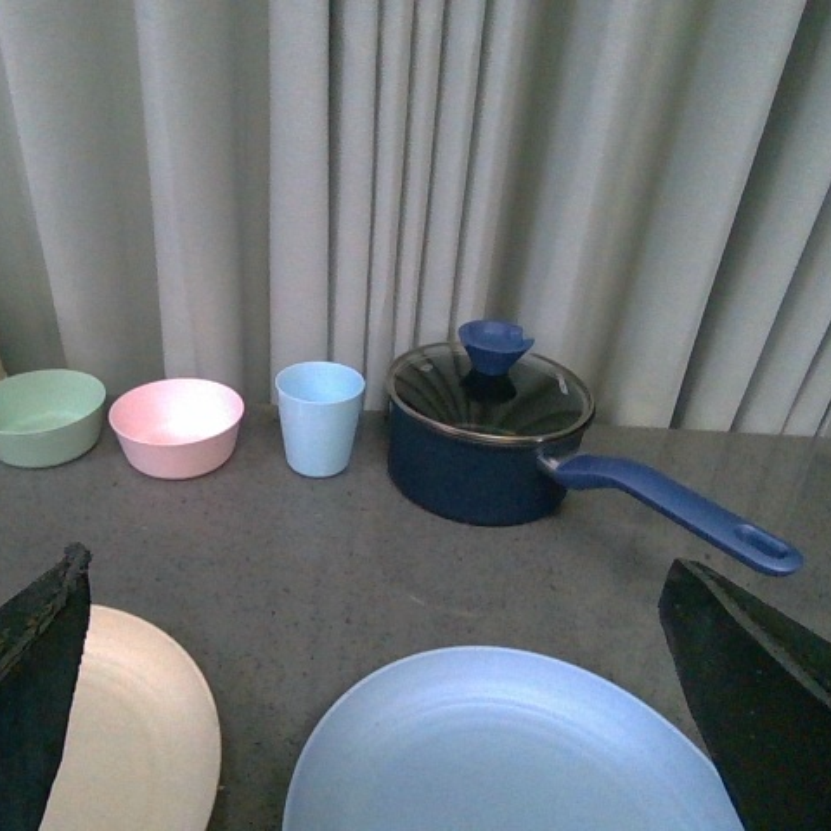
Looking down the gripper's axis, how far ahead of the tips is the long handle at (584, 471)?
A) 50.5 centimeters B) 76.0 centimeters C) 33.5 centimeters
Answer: C)
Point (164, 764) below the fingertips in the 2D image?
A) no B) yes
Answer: B)
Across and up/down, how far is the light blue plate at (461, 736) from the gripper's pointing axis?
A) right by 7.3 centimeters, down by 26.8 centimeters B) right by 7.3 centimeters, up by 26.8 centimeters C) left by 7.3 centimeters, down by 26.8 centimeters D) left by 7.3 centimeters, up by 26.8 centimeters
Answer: A)
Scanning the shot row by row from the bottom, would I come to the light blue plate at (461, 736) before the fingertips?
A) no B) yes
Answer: B)
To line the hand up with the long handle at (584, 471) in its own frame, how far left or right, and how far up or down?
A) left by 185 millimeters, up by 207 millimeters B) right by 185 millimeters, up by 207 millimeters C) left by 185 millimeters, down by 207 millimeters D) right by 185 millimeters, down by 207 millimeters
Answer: D)
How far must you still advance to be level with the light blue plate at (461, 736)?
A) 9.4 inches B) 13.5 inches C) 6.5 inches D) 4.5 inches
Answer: C)
